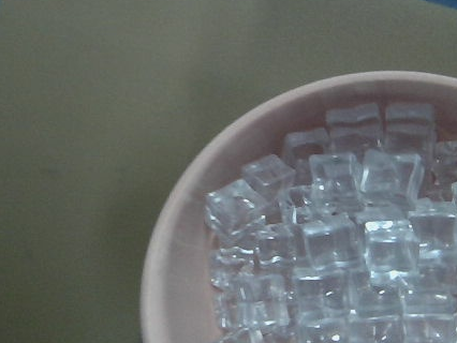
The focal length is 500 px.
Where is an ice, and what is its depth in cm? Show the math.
Location: (354, 127)
Endpoints: (330, 136), (382, 127)
Size in the image = √((382 − 330)² + (136 − 127)²) = 53 px
Physical size ≈ 2.4 cm
Distance from the camera = focal length × physical size / size in the image = 500 × 2.4 / 53 = 22.6 cm
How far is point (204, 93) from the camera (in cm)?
30.4
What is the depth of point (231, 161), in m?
0.239
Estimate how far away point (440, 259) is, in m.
0.234
